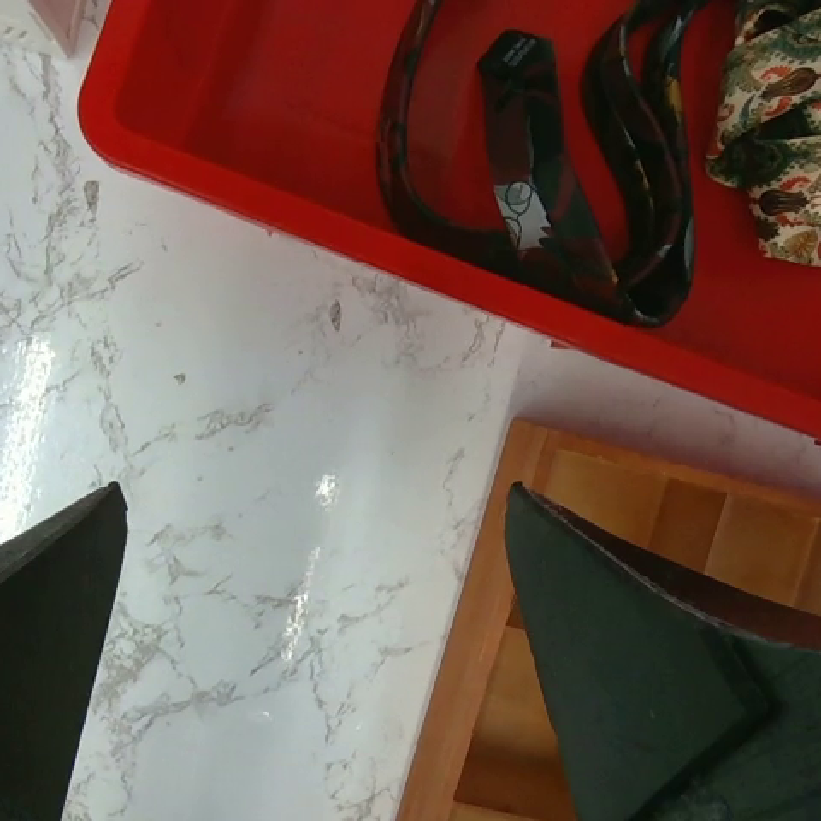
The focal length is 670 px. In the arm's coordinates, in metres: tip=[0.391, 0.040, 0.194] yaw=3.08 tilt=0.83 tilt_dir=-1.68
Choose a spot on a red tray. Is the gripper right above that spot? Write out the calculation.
Red tray: pixel (240, 103)
Spot straight below the gripper: (297, 442)
Gap right in the image ≈ -0.026 m
Gap up in the image ≈ 0.160 m
Image right, in the arm's axes = (cos(yaw), sin(yaw)) = (cos(3.08), sin(3.08)) = (-0.998, 0.062)
Image up, in the arm's axes = (-sin(yaw), cos(yaw)) = (-0.062, -0.998)
Move = gap right × image right + gap up × image up = -0.026 × (-0.998, 0.062) + 0.160 × (-0.062, -0.998) = (0.016, -0.161) m
Goal = tip + move = (0.391, 0.040) + (0.016, -0.161) = (0.407, -0.121) m
Length of the move = √(0.016² + (-0.161)²) = 0.162 m
Lined up (within 0.02 m)? 0.162 ≥ 0.02, so no
